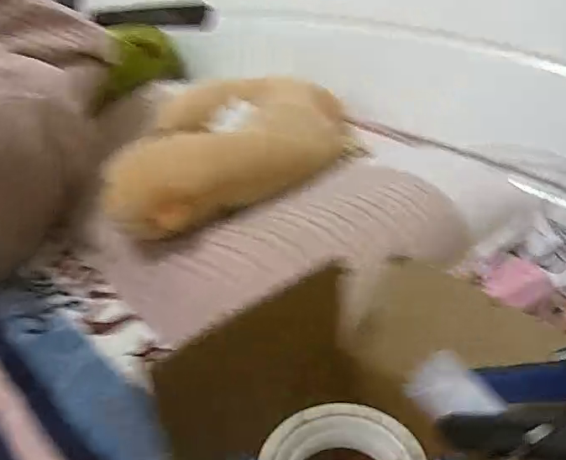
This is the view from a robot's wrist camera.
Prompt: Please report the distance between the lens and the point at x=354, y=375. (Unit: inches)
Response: The depth is 12.5 inches.

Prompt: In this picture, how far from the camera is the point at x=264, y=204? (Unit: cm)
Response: Roughly 55.3 centimetres from the viewpoint.

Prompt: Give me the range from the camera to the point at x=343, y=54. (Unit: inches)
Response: Somewhere near 30.3 inches.

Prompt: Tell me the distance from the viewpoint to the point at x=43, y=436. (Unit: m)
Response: The point at x=43, y=436 sits about 0.398 metres away.

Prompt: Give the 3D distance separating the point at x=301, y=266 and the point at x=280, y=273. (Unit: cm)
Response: Roughly 2.0 centimetres.

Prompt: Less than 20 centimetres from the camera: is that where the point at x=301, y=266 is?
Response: No

